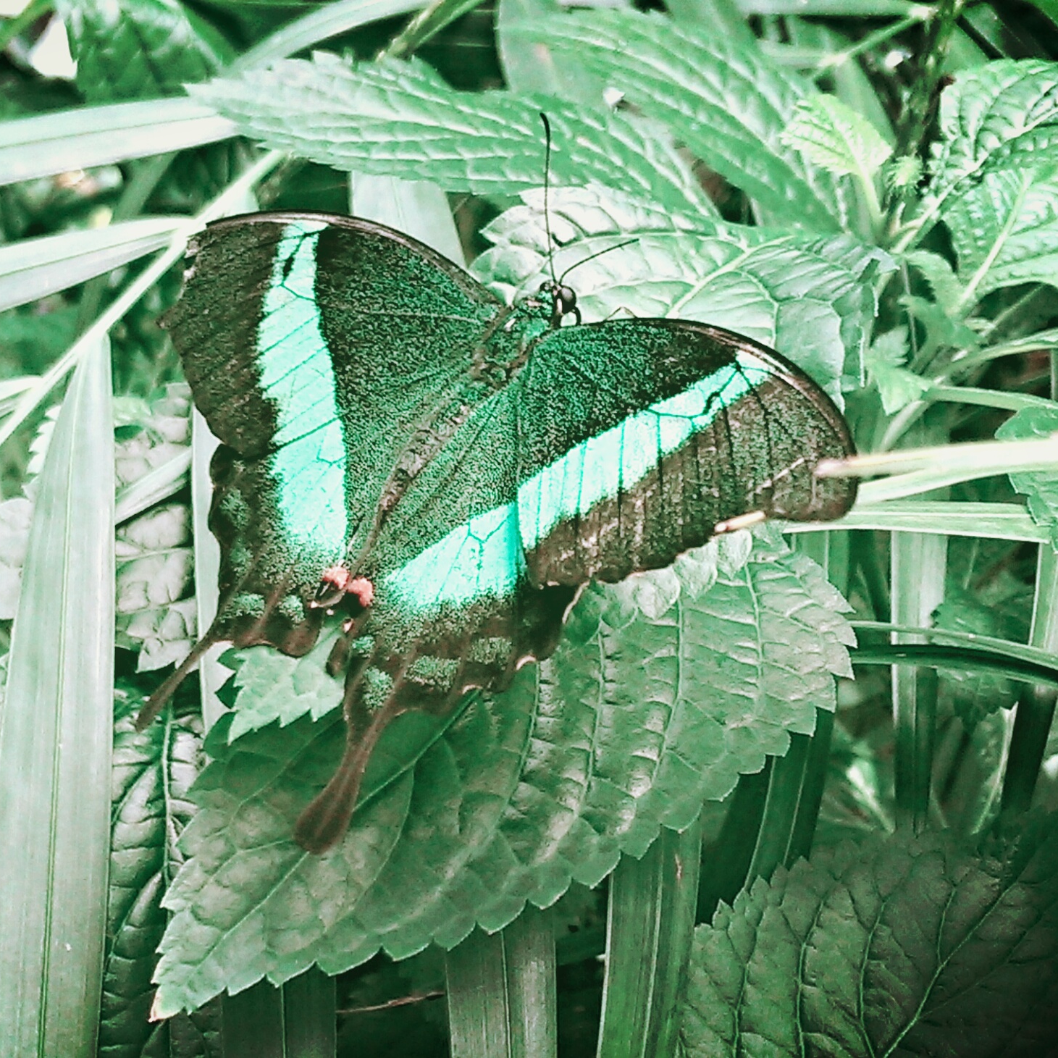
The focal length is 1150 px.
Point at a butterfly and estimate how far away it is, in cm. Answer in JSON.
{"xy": [455, 459], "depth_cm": 13.2}
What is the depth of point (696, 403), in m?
0.120
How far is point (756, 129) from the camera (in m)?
0.149
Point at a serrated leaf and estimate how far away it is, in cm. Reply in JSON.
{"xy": [505, 780], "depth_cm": 12.8}
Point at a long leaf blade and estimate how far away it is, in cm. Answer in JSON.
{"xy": [54, 753], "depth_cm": 13.3}
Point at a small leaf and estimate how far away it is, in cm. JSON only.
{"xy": [449, 132], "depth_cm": 14.1}
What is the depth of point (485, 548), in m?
0.130
